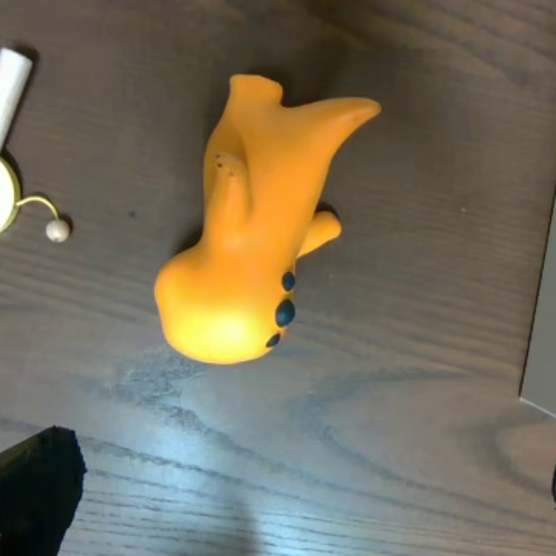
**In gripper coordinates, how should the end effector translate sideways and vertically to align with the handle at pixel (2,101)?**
Left by 16.0cm, then up by 4.2cm

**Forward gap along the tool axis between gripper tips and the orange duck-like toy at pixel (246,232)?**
Approx. 13.8cm

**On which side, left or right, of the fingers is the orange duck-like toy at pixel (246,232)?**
Left

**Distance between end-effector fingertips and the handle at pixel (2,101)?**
Approx. 26.0cm

